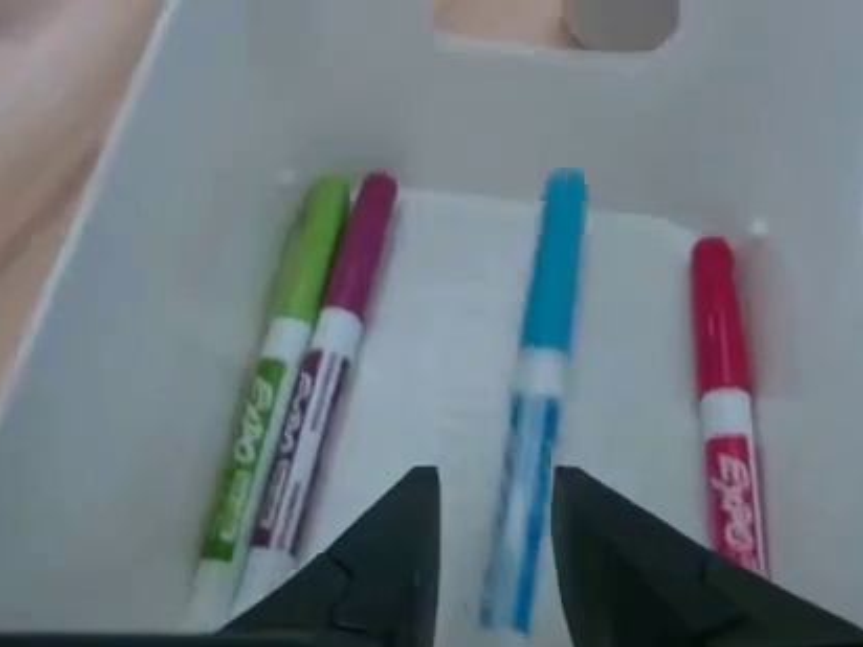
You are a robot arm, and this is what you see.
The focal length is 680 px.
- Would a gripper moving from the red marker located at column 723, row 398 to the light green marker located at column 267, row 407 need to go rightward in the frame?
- No.
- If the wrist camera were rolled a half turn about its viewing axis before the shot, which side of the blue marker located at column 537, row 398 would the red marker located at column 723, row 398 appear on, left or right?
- Left.
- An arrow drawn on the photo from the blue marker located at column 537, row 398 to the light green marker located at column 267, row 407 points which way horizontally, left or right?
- Left.
